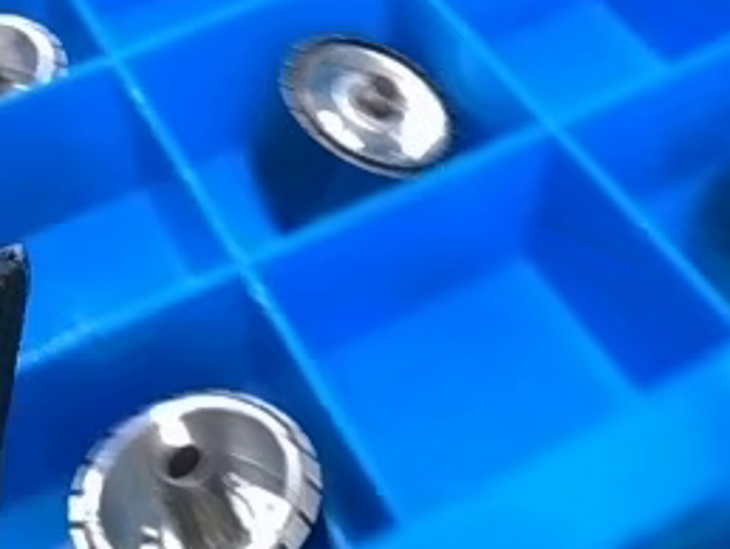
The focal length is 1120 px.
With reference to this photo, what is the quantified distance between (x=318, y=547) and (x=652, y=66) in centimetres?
12.6

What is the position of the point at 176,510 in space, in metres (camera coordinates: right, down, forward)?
(-0.026, 0.032, 0.154)

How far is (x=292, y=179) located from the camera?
19.3 centimetres

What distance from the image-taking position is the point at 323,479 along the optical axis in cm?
15.9

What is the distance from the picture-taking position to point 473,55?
191 mm

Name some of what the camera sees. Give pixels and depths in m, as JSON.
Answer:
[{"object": "roller", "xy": [196, 490], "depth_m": 0.155}]

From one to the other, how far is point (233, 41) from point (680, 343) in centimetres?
9.1

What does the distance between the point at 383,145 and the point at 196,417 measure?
0.057 meters

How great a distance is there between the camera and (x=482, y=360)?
0.190m

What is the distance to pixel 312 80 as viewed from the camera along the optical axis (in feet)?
0.623

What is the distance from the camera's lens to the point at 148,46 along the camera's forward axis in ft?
0.615

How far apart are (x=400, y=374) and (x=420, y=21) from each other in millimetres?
64

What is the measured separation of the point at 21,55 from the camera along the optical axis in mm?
200

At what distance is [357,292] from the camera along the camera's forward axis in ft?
0.597

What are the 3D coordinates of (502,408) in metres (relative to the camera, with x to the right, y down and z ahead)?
(0.021, 0.022, 0.185)
